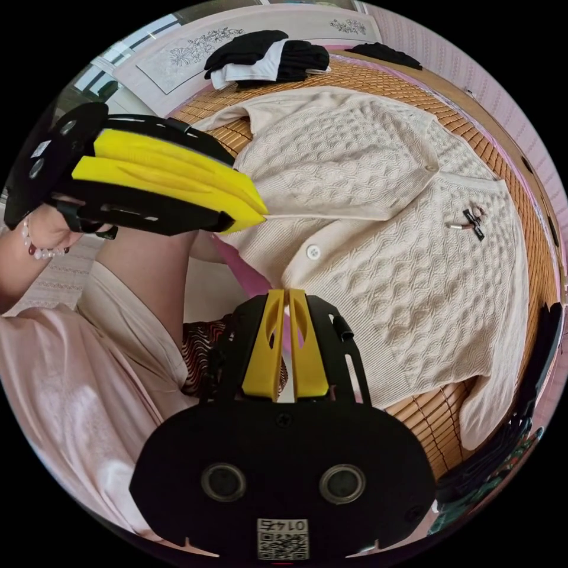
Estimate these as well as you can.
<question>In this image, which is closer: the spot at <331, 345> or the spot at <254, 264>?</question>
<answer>the spot at <331, 345></answer>
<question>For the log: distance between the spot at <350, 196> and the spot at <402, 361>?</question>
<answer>21.7 centimeters</answer>
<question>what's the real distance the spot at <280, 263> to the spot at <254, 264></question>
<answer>3.6 centimeters</answer>
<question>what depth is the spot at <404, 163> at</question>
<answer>17.7 centimeters</answer>
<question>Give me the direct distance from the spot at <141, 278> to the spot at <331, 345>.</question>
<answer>29.8 centimeters</answer>
